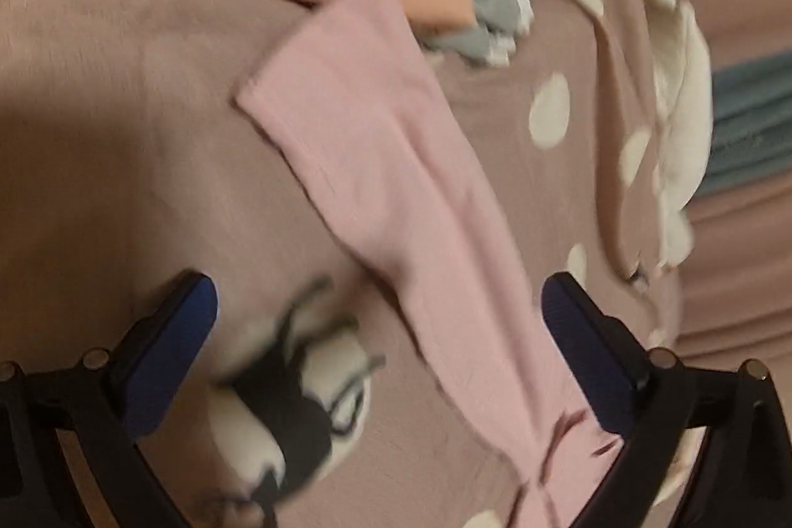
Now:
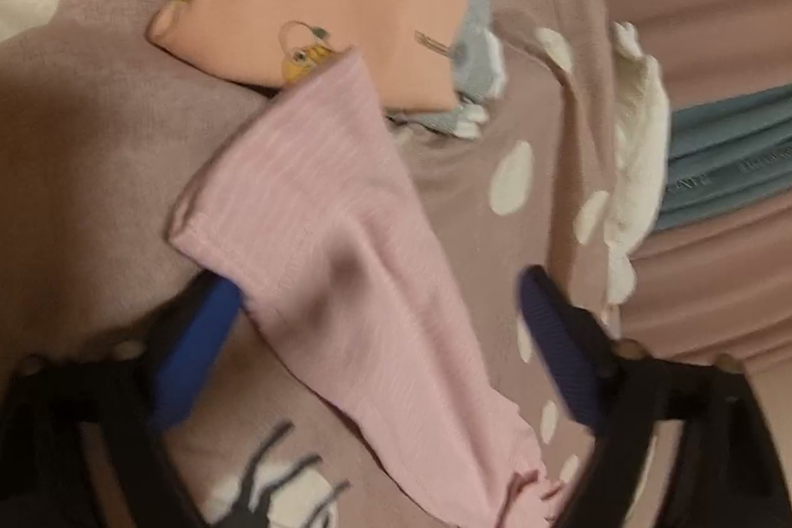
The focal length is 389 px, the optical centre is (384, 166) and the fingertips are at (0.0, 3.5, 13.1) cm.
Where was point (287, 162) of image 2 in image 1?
[329, 54]
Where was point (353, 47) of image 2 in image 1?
out of view
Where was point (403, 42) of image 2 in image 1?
out of view
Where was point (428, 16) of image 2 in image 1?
out of view
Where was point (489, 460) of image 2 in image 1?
[535, 383]
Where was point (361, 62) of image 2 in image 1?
out of view
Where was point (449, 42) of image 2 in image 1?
out of view
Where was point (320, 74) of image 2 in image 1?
out of view
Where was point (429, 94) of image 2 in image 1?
[449, 11]
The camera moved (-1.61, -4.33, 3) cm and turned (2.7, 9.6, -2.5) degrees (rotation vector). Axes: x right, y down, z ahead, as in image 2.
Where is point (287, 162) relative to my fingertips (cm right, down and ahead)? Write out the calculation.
Match in image 1: (329, 54)
Lens distortion: small
With the camera's turn undone = (329, 54) rotated by (-2.7, -9.6, 2.5) degrees = (266, 66)
Parallax in y = 66 - 162 = -96 px
Pixels from centre = 66 - 166 = -100 px
Depth = (focal length * move down - pixels from centre * move ahead) / parallax = (389 * (-4.33) - (-100) * 3) / (-96) = (-1684.37 - (-300)) / (-96) = -1384.37 / (-96) = 14.4 cm
Right of the camera = (x - centre x) * depth / focal length = (287 - 384) * 14.4 / 389 = -3.6 cm
Down from the camera = (y - centre y) * depth / focal length = (162 - 166) * 14.4 / 389 = -0.1 cm
From the fingertips = (right, down, depth) - fingertips = (-3.6, -0.1, 14.4) - (0.0, 3.5, 13.1) = (-3.6, -3.6, 1.3) cm
Between the fingers? no
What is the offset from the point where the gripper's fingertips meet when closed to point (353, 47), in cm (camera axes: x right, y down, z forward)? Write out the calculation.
Match in image 1: out of view, so can't triangulate
Estimated depth ~ 15.4 cm
Right of the camera ~ -1.3 cm
Down from the camera ~ -4.9 cm
From the fingertips = (right, down, depth) - fingertips = (-1.3, -4.9, 15.4) - (0.0, 3.5, 13.1) = (-1.3, -8.4, 2.3) cm
Between the fingers? no
